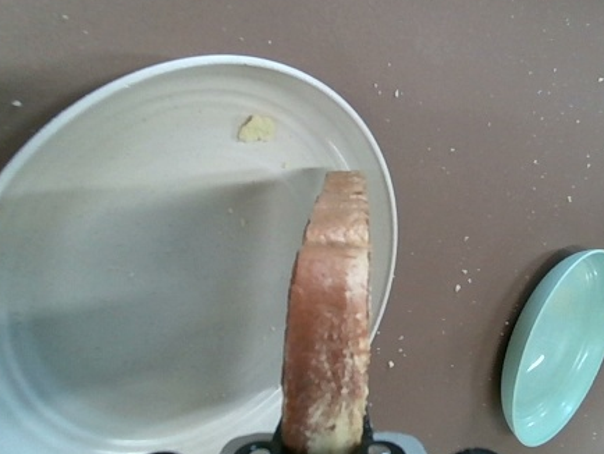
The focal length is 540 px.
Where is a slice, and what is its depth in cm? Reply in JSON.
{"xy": [327, 314], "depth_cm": 11.8}
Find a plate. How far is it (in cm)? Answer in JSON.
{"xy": [112, 319], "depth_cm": 21.5}
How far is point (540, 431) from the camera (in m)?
0.529
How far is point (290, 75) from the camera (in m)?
0.235
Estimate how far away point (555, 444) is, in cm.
63.5
